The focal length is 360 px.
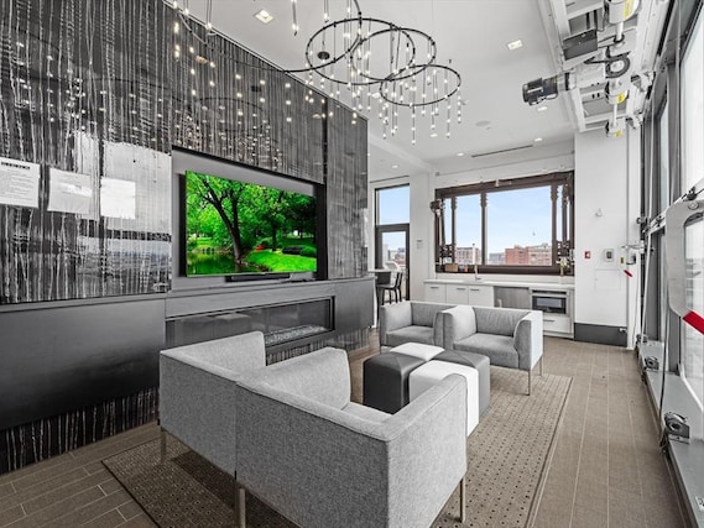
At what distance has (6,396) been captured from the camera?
223 centimetres

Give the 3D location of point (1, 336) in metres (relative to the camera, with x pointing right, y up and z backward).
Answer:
(-2.13, -0.44, -2.21)

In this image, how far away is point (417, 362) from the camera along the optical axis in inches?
118

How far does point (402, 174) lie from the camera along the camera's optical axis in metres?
8.83

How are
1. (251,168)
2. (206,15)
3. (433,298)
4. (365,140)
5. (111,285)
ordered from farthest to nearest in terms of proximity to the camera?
(433,298) > (365,140) > (251,168) > (206,15) > (111,285)

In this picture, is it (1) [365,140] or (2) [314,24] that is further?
(1) [365,140]

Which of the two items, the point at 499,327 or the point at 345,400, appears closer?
the point at 345,400

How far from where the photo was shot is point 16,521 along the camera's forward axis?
189 centimetres

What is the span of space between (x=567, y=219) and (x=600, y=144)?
153cm

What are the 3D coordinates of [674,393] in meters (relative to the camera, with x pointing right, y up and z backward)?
(2.74, -1.10, -3.11)

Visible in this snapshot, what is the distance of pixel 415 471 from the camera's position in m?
1.32

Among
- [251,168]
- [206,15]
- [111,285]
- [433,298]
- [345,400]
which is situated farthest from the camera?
[433,298]

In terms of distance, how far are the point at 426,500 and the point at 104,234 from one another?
2.72m

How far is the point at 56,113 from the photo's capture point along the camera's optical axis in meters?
2.44

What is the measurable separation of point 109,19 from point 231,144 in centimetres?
127

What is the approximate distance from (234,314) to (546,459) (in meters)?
2.92

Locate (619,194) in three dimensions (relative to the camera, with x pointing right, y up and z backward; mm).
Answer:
(4166, 1079, -5709)

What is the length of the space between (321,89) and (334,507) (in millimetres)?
4614

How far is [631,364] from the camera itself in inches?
185

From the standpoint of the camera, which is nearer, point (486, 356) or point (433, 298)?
point (486, 356)

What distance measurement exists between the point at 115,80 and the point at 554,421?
172 inches

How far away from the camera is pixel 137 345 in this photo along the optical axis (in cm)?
284

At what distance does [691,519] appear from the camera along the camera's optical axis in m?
1.81
